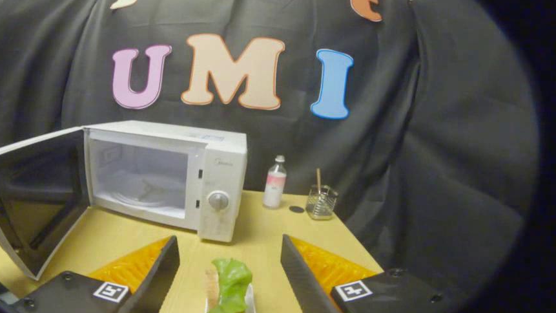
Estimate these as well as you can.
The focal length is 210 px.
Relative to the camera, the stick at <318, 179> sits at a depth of 738 mm.
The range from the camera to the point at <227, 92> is 686 mm.
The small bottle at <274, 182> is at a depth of 673 mm.
